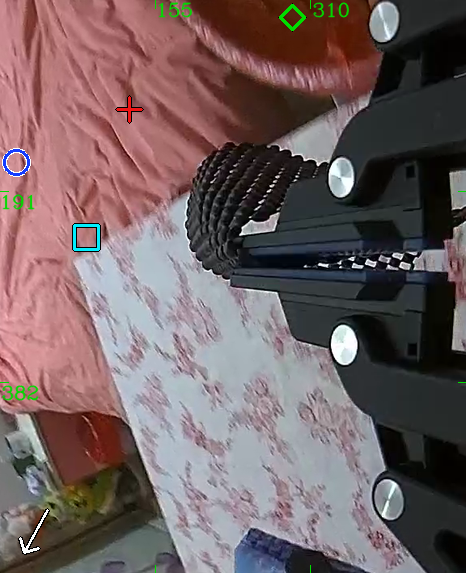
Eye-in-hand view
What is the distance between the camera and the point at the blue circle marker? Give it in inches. About 47.1 in.
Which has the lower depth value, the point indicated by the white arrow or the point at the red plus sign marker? The point at the red plus sign marker.
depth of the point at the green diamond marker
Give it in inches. About 12.9 in.
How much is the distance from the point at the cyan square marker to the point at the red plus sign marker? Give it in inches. About 13.4 in.
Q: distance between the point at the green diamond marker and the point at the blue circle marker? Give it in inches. About 42.2 in.
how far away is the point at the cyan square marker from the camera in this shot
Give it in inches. About 39.0 in.
